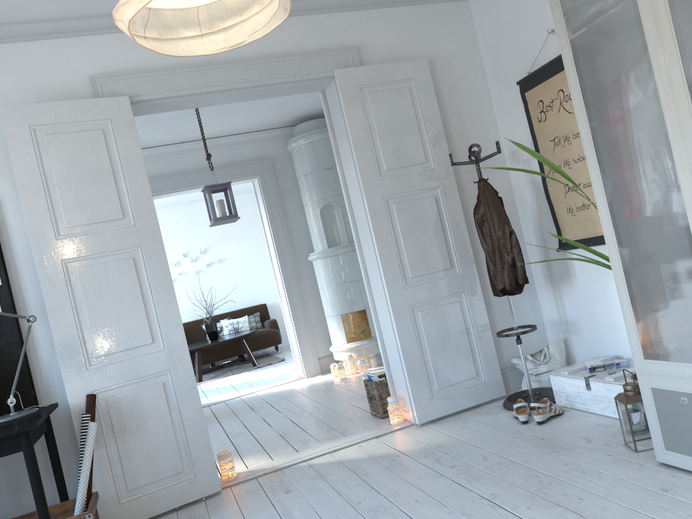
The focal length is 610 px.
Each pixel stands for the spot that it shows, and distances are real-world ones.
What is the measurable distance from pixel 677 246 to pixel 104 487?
13.7ft

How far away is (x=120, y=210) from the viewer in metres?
3.41

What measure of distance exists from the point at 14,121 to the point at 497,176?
3020 millimetres

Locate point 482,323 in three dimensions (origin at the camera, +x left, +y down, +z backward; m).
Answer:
(-0.91, 0.43, -4.07)

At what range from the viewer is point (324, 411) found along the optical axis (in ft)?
16.2

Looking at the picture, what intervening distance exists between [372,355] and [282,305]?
1298mm

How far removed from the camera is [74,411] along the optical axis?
125 inches

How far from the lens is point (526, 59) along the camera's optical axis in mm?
3897

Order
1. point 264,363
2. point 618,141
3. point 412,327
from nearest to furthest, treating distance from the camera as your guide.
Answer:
point 412,327, point 618,141, point 264,363

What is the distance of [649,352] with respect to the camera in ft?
15.7

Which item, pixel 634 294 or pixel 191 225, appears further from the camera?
pixel 191 225

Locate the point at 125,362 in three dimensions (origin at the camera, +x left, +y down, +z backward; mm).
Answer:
(1211, 566, -3325)

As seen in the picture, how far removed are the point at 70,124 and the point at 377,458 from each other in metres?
2.53

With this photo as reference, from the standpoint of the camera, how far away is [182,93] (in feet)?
12.0

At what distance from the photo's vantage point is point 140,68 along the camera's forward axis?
142 inches

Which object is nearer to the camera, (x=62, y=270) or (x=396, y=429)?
(x=62, y=270)

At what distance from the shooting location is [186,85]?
3.65 metres

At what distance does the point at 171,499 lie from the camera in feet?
11.0

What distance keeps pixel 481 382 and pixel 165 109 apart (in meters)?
2.68

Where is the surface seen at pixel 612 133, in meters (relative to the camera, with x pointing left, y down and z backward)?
(-2.13, -1.01, -4.88)

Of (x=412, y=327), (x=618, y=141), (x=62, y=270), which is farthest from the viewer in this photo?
(x=618, y=141)

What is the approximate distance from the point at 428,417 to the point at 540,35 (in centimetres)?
247

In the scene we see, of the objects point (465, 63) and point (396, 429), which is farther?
point (465, 63)
